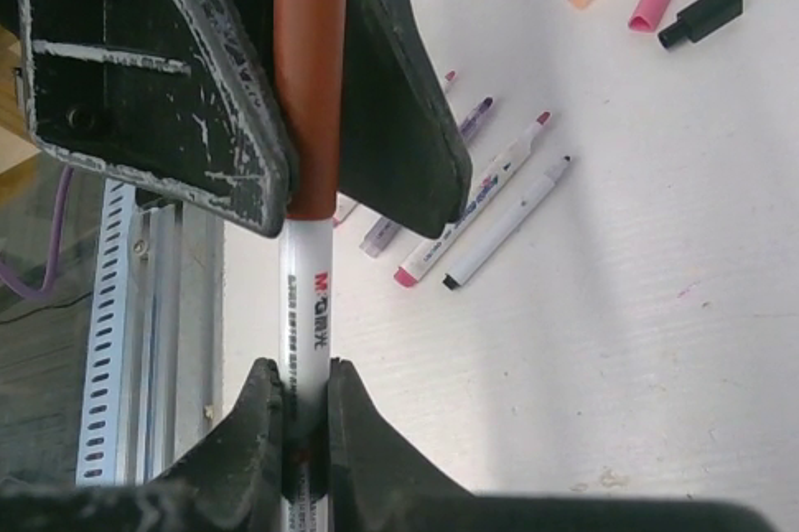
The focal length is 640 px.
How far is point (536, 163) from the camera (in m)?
0.319
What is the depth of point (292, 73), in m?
0.103
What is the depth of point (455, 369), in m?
0.308
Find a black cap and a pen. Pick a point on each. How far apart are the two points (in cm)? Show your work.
Black cap: at (720, 5), depth: about 28.4 cm
Pen: at (513, 218), depth: about 31.0 cm
Difference in the image plane: about 12.6 cm
Depth difference = 31.0 - 28.4 = 2.6 cm
Total distance = sqrt(difference in the image plane^2 + depth difference^2) = sqrt(12.6^2 + 2.6^2) = 12.9 cm
